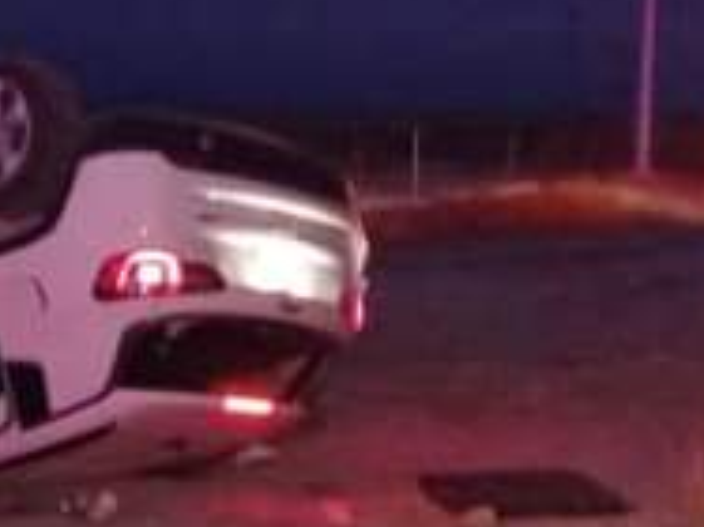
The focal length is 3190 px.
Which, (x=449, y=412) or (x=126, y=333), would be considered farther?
(x=449, y=412)

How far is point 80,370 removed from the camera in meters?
13.2

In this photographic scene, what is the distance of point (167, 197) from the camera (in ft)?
43.2

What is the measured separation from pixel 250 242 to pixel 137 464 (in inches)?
57.4

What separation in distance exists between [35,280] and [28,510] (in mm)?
1655

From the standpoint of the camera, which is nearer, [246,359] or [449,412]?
[246,359]

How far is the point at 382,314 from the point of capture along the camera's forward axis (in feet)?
91.4

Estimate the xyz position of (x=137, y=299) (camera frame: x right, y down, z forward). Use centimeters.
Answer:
(-88, 15, 1314)

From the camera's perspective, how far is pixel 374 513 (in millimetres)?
14892

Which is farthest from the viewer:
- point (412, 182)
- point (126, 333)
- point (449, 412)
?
point (412, 182)

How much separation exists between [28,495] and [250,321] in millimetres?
1761

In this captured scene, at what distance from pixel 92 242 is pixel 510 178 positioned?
56861 millimetres

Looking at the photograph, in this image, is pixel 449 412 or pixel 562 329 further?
pixel 562 329

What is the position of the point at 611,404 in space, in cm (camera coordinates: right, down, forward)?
(164, 89, 2006)

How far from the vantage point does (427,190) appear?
62.5 meters

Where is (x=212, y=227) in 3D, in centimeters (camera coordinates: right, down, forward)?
(-58, -15, 1333)

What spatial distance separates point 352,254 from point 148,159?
59.1 inches

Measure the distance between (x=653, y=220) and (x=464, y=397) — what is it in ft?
115

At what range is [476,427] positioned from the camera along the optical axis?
1867cm

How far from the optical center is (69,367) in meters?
13.2

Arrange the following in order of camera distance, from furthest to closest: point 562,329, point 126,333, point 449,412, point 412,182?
1. point 412,182
2. point 562,329
3. point 449,412
4. point 126,333

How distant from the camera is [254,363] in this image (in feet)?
45.6

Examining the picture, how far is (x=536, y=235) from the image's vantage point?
153 feet
